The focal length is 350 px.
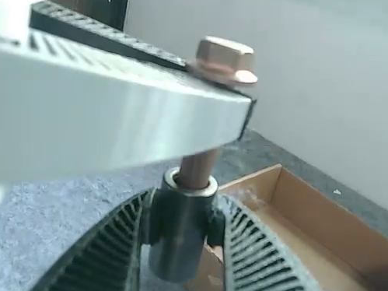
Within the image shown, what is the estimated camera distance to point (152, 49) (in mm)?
111

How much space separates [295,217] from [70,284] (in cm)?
32.1

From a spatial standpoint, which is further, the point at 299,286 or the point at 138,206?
the point at 138,206

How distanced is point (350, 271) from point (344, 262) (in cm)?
1.0

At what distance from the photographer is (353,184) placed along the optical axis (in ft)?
1.550

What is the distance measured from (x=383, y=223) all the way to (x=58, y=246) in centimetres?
35.9

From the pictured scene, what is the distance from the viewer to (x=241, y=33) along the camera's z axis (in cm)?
54.6

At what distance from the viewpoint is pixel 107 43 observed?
10.1 centimetres

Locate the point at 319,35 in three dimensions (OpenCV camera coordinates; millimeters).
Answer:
(169, -147, 461)

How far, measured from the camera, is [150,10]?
68.1 cm

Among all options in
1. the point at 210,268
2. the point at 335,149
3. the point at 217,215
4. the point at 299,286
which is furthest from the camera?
the point at 335,149

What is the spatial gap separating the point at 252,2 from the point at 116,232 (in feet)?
1.633

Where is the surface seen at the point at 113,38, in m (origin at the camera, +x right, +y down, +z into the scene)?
(-0.024, -0.031, 0.102)

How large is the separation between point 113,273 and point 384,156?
1.429 feet

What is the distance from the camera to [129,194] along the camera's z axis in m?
0.360

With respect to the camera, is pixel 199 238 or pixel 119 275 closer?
pixel 119 275

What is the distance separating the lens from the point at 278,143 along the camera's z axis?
541 mm

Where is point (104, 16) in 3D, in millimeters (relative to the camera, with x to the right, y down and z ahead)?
(-182, -262, 711)

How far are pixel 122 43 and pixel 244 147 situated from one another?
0.424 meters

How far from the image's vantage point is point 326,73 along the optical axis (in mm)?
466

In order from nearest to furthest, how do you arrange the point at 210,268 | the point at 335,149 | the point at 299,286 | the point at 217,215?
the point at 299,286 < the point at 217,215 < the point at 210,268 < the point at 335,149

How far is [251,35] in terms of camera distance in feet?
1.754

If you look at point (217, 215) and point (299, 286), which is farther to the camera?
point (217, 215)
